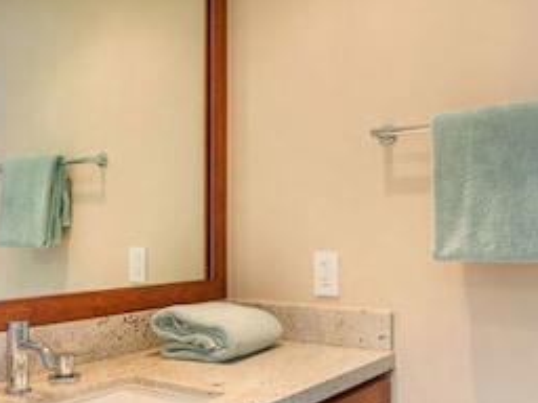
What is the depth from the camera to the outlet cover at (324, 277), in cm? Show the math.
Edge pixels: (326, 250), (326, 298)
Physical span parallel to the image plane ≈ 13.0 cm
Span in the image = 298 − 250 = 48 px
Focal length ≈ 630 px
Depth = focal length × physical span / span in the image = 630 × 13.0 / 48 = 170.6 cm
